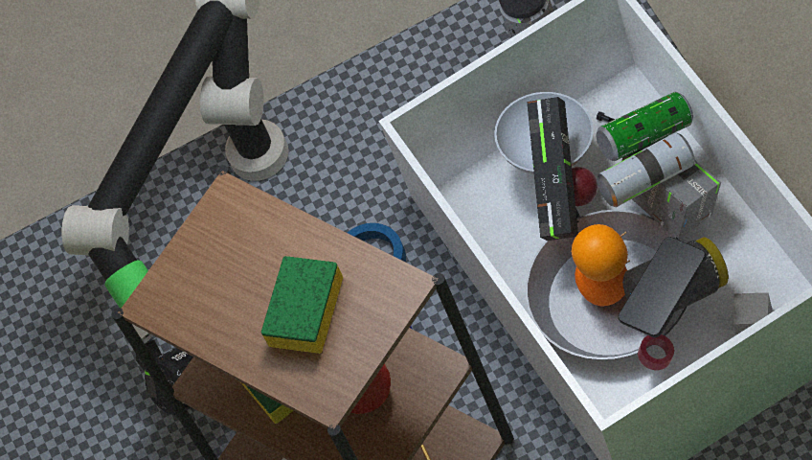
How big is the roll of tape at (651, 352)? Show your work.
Physical span ≈ 5.0 cm
Opposite edges: (638, 352), (673, 352)
Span in pixels = 673 - 638 = 35 px
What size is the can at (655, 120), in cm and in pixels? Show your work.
Physical span ≈ 14.2 cm
Opposite edges: (599, 147), (689, 104)
Span in pixels = √((689 - 599)² + (147 - 104)²) = 100 px
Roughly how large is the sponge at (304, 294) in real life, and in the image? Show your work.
Physical span ≈ 12.0 cm
Opposite edges: (289, 349), (315, 259)
Span in pixels = √((315 - 289)² + (349 - 259)²) = 94 px
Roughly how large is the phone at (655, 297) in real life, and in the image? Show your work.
Physical span ≈ 13.9 cm
Opposite edges: (637, 329), (687, 244)
Span in pixels = √((687 - 637)² + (329 - 244)²) = 99 px
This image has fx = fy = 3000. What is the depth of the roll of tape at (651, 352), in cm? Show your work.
Depth = focal length × physical span / span in pixels = 3000 × 5.0 / 35 = 428.6 cm
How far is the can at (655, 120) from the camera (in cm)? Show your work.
Depth = focal length × physical span / span in pixels = 3000 × 14.2 / 100 = 426.0 cm
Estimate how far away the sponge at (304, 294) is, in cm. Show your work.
Depth = focal length × physical span / span in pixels = 3000 × 12.0 / 94 = 383.0 cm
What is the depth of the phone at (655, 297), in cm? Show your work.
Depth = focal length × physical span / span in pixels = 3000 × 13.9 / 99 = 421.2 cm
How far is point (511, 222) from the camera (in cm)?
438.3
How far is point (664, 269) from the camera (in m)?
4.114
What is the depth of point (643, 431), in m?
4.011
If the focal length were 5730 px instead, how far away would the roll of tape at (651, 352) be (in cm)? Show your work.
Depth = focal length × physical span / span in pixels = 5730 × 5.0 / 35 = 818.6 cm
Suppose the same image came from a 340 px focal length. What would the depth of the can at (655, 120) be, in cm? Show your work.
Depth = focal length × physical span / span in pixels = 340 × 14.2 / 100 = 48.3 cm
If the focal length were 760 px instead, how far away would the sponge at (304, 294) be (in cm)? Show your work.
Depth = focal length × physical span / span in pixels = 760 × 12.0 / 94 = 97.0 cm
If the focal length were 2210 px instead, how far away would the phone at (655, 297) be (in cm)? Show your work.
Depth = focal length × physical span / span in pixels = 2210 × 13.9 / 99 = 310.3 cm
